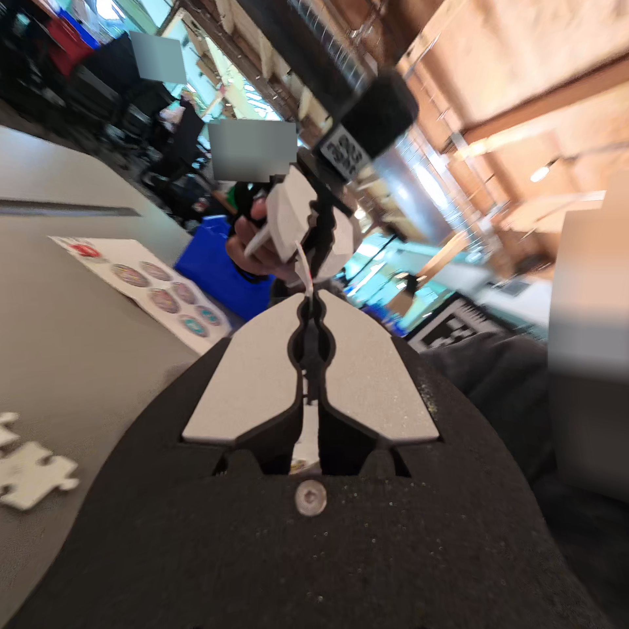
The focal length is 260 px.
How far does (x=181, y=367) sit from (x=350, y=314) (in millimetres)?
244

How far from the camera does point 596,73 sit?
7.046 ft

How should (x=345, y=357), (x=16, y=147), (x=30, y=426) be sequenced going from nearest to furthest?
(x=345, y=357), (x=30, y=426), (x=16, y=147)

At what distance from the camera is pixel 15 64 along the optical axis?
2.082m

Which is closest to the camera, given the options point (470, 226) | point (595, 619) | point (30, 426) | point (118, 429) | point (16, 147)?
point (595, 619)

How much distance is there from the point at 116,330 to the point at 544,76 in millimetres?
3897

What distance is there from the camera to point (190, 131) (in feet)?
6.592

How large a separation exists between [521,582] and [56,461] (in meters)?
0.211

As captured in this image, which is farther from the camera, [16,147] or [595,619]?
[16,147]

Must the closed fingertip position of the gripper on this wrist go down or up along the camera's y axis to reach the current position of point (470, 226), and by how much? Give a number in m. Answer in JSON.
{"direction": "up", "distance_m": 1.290}

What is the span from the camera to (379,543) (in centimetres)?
4.3

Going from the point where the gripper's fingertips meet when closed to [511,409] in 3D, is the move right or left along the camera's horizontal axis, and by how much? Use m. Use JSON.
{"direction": "right", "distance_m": 0.274}

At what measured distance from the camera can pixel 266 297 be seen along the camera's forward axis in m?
0.493

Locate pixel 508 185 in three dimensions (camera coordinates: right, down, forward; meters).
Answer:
(2.799, -1.854, 3.805)

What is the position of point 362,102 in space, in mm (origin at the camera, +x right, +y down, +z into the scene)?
(36, -159, 198)

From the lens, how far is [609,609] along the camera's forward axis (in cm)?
22.9

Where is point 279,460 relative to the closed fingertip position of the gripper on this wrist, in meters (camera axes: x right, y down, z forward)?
(-0.030, 0.142, 0.097)

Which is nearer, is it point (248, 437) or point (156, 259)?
point (248, 437)

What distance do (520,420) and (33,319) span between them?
0.530 m

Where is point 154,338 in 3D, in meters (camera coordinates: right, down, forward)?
(-0.174, 0.026, 0.287)

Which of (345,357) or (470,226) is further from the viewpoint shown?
(470,226)

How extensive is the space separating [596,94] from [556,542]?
10.255 ft

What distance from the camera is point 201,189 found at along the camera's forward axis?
208.8 cm

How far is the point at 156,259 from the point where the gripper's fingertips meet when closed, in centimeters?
39.8

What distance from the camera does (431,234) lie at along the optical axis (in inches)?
183.74

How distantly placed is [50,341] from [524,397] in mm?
521

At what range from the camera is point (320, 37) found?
9.929 ft
